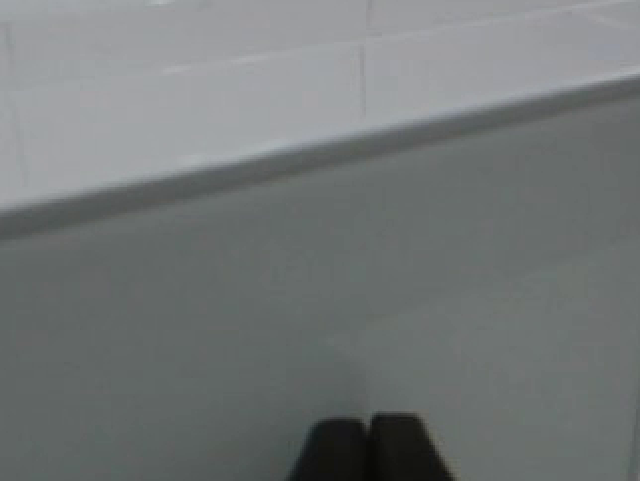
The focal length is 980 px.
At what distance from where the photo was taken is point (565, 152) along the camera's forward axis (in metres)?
0.125

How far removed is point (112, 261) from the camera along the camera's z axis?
0.099 metres

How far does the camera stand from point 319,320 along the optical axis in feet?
0.373

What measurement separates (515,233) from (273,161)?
0.123ft

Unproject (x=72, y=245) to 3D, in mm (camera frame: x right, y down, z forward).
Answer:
(-24, 1, 97)

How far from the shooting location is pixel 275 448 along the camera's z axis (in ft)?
0.383

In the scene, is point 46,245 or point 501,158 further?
point 501,158

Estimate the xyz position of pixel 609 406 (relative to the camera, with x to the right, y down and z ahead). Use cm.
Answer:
(4.4, 2.5, 14.8)

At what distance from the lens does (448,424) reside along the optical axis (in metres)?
0.131

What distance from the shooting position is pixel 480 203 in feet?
0.395

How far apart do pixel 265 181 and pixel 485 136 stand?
1.15 inches

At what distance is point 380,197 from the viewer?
112 millimetres

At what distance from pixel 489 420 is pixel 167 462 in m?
0.048

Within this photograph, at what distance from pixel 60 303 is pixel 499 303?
5.8 cm

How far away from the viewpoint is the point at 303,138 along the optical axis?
106 millimetres

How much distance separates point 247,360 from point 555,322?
4.8 cm

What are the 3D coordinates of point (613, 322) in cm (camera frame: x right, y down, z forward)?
(4.3, 1.2, 14.2)

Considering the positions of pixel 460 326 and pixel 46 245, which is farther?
pixel 460 326

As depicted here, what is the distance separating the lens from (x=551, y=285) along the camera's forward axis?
132mm
